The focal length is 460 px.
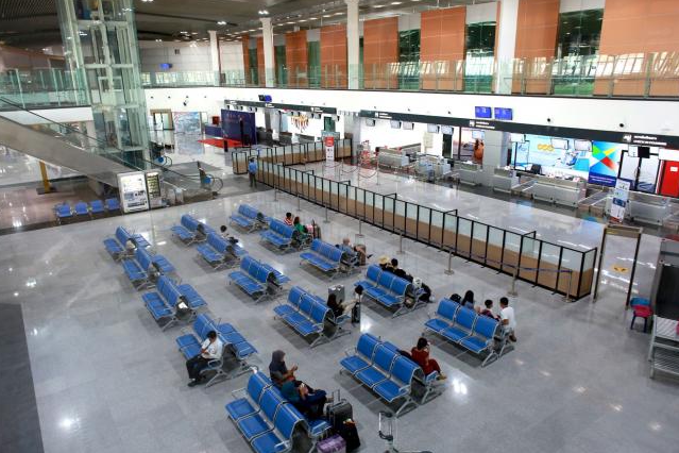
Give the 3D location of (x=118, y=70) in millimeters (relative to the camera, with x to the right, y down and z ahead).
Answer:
(-10227, -7203, 21218)

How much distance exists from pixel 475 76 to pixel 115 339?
58.2 ft

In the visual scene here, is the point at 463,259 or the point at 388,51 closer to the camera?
the point at 463,259

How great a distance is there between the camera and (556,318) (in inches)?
419

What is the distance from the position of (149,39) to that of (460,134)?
132 ft

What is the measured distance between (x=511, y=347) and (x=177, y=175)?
55.9ft

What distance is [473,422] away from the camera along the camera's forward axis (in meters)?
7.42

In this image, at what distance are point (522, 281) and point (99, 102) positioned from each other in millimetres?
19627

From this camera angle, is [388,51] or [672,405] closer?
[672,405]

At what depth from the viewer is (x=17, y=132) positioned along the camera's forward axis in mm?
16438

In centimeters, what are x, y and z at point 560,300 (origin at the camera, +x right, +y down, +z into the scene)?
(554, 185, 1152)

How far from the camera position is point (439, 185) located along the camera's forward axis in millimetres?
23619

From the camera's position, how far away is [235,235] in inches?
646

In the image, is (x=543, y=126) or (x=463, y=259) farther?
(x=543, y=126)

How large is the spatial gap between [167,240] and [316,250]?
5.84 m

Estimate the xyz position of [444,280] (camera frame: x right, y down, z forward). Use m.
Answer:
(2.91, 1.48, 12.70)

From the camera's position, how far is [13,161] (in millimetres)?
32940

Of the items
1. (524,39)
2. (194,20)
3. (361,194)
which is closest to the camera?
(361,194)

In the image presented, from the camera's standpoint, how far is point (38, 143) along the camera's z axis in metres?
17.1

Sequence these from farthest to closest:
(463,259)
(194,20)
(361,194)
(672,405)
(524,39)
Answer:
(194,20), (524,39), (361,194), (463,259), (672,405)

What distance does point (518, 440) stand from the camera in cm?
701

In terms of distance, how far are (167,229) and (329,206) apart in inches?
256

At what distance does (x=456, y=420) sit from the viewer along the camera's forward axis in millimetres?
7485
